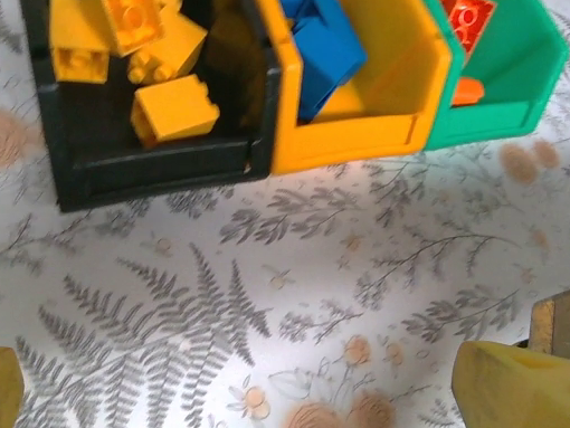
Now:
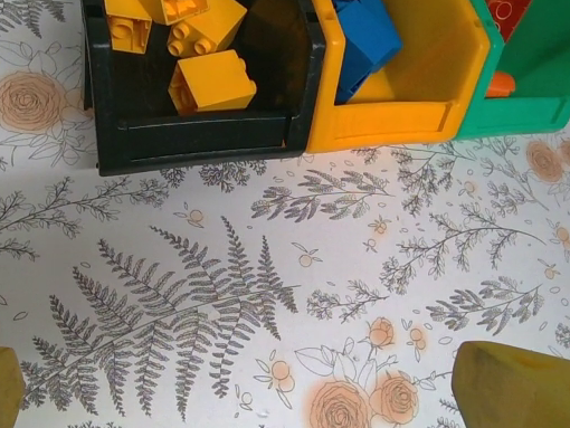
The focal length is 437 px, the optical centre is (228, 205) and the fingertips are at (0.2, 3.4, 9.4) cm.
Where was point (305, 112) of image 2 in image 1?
[266, 136]
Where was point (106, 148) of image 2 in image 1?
[64, 187]
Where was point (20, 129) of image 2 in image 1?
out of view
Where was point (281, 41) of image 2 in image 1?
[241, 63]
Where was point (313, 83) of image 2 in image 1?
[272, 107]
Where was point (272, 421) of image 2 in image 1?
out of view
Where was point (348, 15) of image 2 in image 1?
[306, 34]
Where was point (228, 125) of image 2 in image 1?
[188, 155]
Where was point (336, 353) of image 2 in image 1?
[312, 375]
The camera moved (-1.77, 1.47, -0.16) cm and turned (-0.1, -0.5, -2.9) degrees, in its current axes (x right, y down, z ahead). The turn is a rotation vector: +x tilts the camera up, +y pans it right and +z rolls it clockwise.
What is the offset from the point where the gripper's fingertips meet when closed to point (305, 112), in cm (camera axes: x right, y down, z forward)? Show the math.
In image 1: (266, 136)
Lens distortion: small
With the camera's turn undone = (266, 136) rotated by (0.1, 0.5, 2.9) degrees = (273, 137)
Parallax in x = 273 - 305 = -32 px
Pixels from centre = 273 - 228 = 45 px
Depth = (focal length · move right - pixels from centre · move ahead) / parallax = (437 · (-1.77) - 45 · (-0.16)) / (-32) = (-773.49 - (-7.2)) / (-32) = -766.29 / (-32) = 23.9 cm
Right of the camera = (x - centre x) · depth / focal length = (305 - 228) · 23.9 / 437 = 4.2 cm
Down from the camera = (y - centre y) · depth / focal length = (112 - 205) · 23.9 / 437 = -5.1 cm
From the fingertips = (right, down, depth) - fingertips = (4.2, -5.1, 23.9) - (0.2, 3.4, 9.4) = (4.0, -8.5, 14.5) cm
Between the fingers? no
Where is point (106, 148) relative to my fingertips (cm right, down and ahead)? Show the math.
In image 1: (64, 187)
Lens distortion: small
With the camera's turn undone = (64, 187) rotated by (0.1, 0.5, 2.9) degrees = (69, 178)
Parallax in x = 69 - 106 = -37 px
Pixels from centre = 69 - 228 = -159 px
Depth = (focal length · move right - pixels from centre · move ahead) / parallax = (437 · (-1.77) - (-159) · (-0.16)) / (-37) = (-773.49 - 25.44) / (-37) = -798.93 / (-37) = 21.6 cm
Right of the camera = (x - centre x) · depth / focal length = (106 - 228) · 21.6 / 437 = -6.0 cm
Down from the camera = (y - centre y) · depth / focal length = (148 - 205) · 21.6 / 437 = -2.8 cm
From the fingertips = (right, down, depth) - fingertips = (-6.0, -2.8, 21.6) - (0.2, 3.4, 9.4) = (-6.2, -6.2, 12.2) cm
Between the fingers? no
